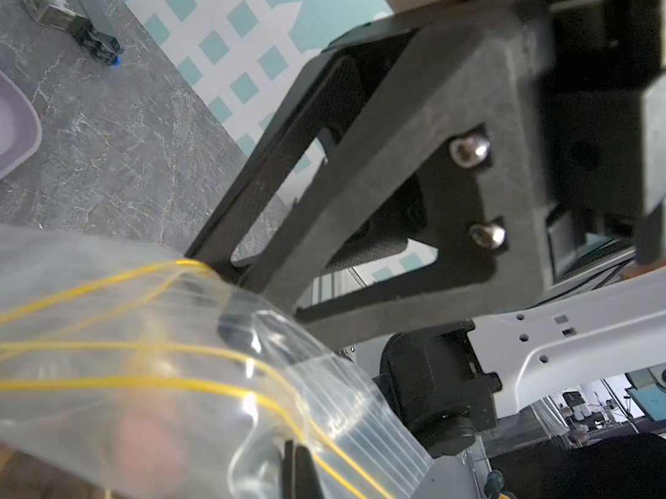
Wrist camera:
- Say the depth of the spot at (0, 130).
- around 21.6 cm
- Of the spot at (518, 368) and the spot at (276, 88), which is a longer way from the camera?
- the spot at (276, 88)
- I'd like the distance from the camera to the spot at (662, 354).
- around 34.7 cm
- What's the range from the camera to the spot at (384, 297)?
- around 10.8 cm
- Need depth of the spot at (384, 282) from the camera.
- around 11.2 cm
